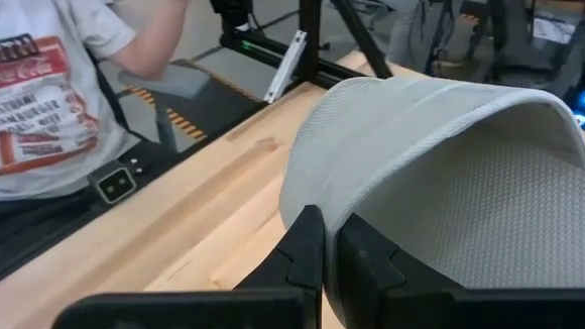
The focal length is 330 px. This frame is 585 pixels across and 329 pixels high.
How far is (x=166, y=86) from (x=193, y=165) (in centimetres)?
36.4

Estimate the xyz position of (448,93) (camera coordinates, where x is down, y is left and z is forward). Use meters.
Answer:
(-0.023, -0.050, 0.104)

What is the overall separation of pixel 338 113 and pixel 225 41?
31.08 inches

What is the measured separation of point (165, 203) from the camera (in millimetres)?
480

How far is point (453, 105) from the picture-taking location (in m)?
0.10

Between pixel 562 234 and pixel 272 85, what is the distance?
59.0cm

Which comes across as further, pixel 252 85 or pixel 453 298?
pixel 252 85

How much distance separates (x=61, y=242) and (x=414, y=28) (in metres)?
1.63

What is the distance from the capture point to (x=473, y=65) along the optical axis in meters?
2.20

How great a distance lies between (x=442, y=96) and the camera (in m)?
0.10

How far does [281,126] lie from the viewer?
0.60m

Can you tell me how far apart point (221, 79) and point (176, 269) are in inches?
77.69

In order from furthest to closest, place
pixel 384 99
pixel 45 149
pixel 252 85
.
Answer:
pixel 252 85, pixel 45 149, pixel 384 99

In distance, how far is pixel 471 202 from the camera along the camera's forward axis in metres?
0.14

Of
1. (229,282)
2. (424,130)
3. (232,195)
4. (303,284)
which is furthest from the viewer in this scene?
(232,195)

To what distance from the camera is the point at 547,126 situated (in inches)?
4.72

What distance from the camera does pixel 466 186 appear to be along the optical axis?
0.14 meters

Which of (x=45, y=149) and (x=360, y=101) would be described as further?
(x=45, y=149)

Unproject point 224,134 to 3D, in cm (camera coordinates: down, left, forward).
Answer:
(-5.3, 12.1, 58.9)

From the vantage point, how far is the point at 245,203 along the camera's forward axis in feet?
1.56

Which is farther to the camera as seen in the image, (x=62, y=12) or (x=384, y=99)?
(x=62, y=12)

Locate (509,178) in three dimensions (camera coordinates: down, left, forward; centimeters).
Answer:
(0.6, -9.2, 13.5)

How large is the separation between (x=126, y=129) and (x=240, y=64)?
1.67 m
